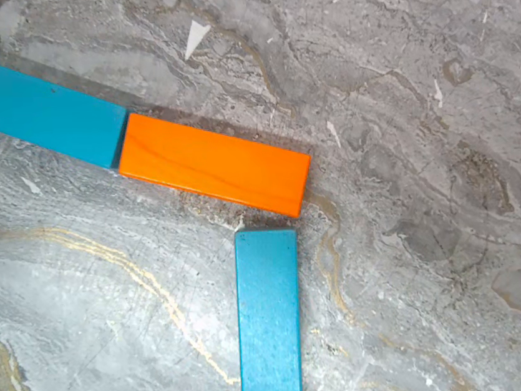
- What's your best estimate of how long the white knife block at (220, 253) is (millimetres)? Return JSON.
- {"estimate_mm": null}
- How long is the orange block at (216, 172) in reality (millimetres)? Return JSON.
- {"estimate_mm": 88}
